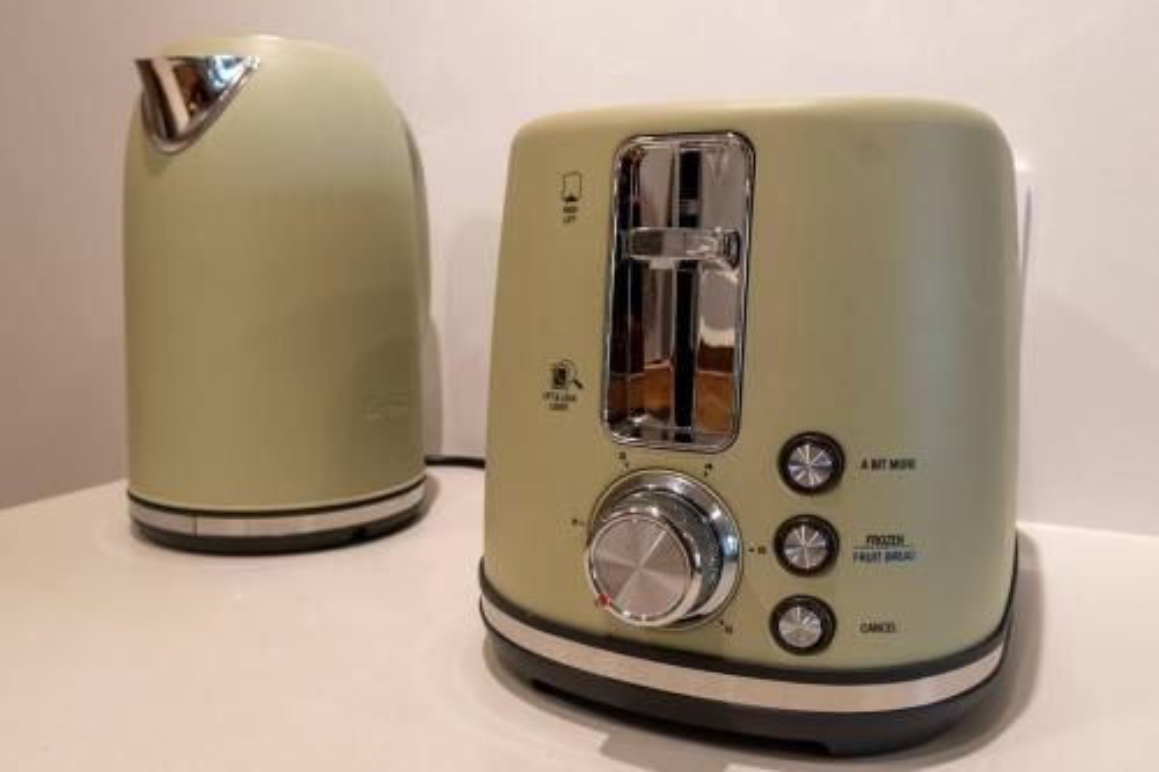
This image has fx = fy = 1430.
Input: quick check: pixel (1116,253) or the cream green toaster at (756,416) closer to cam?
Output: cream green toaster at (756,416)
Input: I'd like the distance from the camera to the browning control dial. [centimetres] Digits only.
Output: 46.0
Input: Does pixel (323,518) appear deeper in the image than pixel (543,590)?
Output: Yes
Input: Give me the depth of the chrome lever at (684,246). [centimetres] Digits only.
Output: 47.4
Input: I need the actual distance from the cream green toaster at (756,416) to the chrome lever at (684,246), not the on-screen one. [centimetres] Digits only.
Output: 6.2
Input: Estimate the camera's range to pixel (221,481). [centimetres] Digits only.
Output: 64.8
